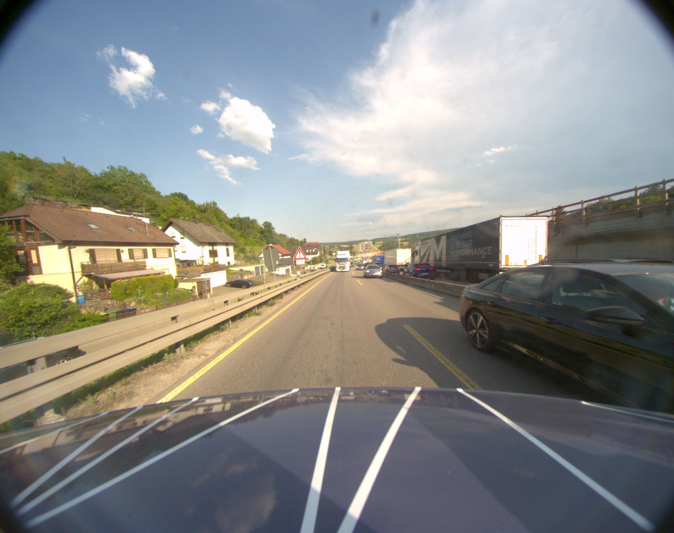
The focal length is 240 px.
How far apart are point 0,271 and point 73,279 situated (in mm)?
4003

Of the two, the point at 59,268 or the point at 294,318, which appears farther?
the point at 59,268

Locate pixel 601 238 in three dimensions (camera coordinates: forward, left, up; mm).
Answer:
(14964, -16639, 1917)

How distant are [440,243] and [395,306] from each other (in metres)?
14.5

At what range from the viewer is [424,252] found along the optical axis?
83.1ft

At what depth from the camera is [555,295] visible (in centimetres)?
418

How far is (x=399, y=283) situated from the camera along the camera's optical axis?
18141mm

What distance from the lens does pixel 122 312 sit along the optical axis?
1940 cm

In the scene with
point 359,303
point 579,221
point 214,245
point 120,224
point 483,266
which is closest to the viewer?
point 359,303

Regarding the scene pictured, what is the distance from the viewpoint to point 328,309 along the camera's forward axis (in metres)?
9.12

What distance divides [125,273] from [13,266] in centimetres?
693

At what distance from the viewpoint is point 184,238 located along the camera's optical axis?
157 ft

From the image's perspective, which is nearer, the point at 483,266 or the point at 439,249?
the point at 483,266

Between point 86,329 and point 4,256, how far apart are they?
9.30 meters

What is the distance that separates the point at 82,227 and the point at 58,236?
365 cm

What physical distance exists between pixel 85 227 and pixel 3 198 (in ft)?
114

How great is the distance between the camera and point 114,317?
737 inches

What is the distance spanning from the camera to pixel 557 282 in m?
3.66

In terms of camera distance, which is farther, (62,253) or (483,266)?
(62,253)

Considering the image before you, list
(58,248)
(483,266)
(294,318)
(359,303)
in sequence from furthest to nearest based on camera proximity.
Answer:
(58,248)
(483,266)
(359,303)
(294,318)

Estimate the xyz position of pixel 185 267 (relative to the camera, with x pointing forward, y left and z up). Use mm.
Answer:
(41144, 26669, 361)

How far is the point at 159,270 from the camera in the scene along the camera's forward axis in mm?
30622

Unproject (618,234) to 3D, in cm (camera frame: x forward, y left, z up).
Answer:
(1370, -1623, 201)
